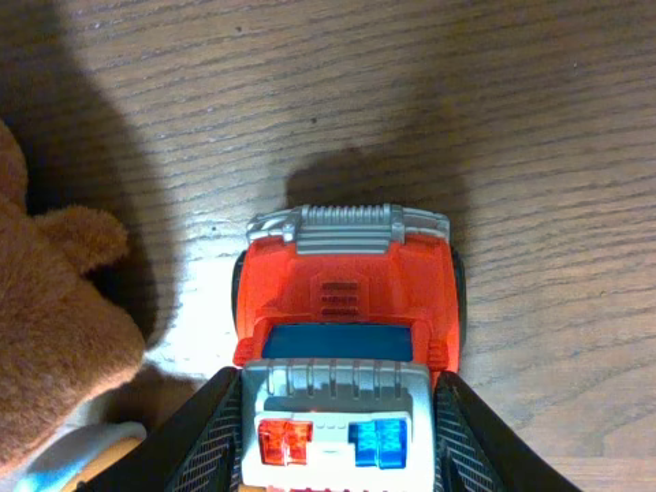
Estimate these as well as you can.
Question: Along the viewing direction, how far away is pixel (x=97, y=282)? Roughly is fine.
Answer: approximately 6 inches

Question: Please compare pixel (x=196, y=253) and pixel (x=81, y=372) and say which is nearer to the camera.
Answer: pixel (x=81, y=372)

Question: what depth is pixel (x=532, y=342) at
Roughly is fine.
Answer: approximately 6 inches

Question: What depth does the camera see pixel (x=306, y=286) at? Roughly is fine.
Answer: approximately 4 inches

